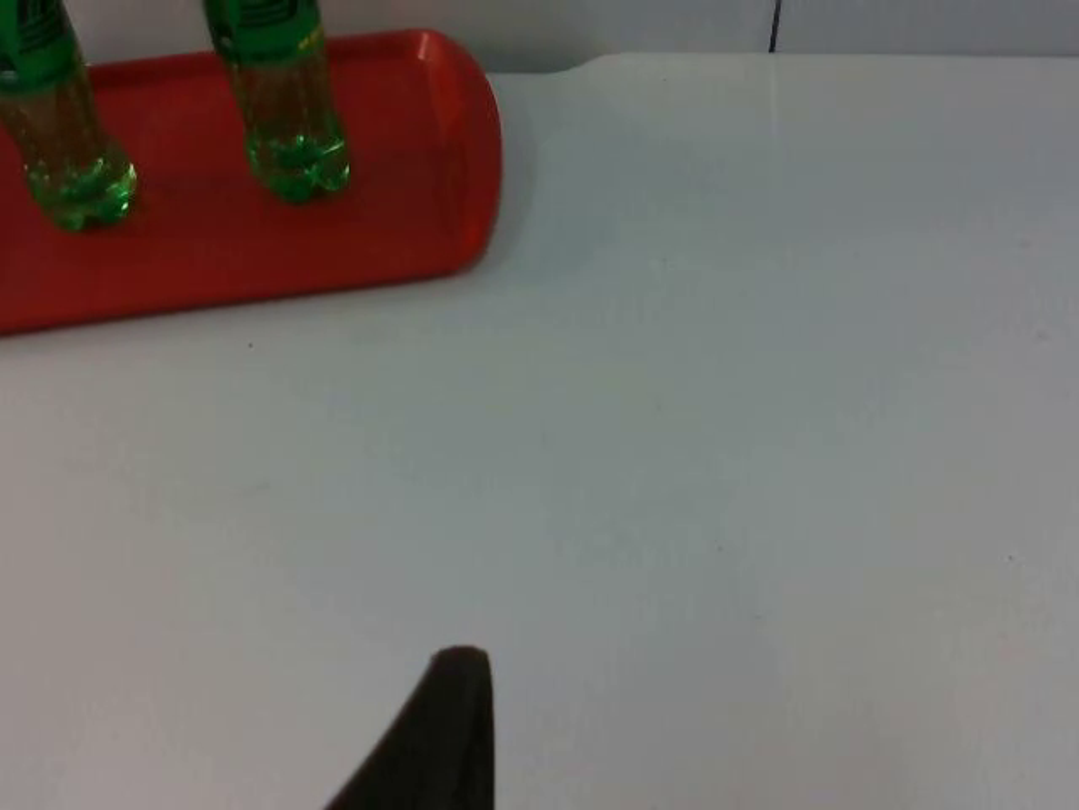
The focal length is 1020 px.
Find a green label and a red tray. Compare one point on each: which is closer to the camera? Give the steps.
Green label: pixel (248, 29), depth ≈ 54.3 cm
Red tray: pixel (208, 240), depth ≈ 61.3 cm
Depths: 54.3 < 61.3
Closer to the camera: green label
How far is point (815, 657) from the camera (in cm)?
42.9
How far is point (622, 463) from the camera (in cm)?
49.8
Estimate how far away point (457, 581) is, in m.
0.459
